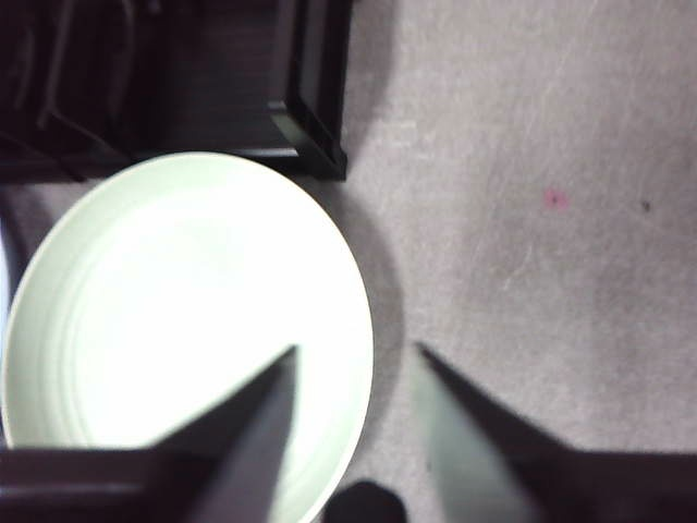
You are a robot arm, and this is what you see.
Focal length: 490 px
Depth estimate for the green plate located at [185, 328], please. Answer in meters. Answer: 0.263 m or so.
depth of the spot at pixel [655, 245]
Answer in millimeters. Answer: Approximately 213 mm.
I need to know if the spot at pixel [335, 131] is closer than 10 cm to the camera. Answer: No
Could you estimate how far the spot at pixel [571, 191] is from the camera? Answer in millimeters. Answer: It's about 226 mm away.
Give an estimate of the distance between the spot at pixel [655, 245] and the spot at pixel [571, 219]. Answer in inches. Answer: It comes to 1.4 in.
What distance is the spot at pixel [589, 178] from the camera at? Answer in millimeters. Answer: Looks like 225 mm.
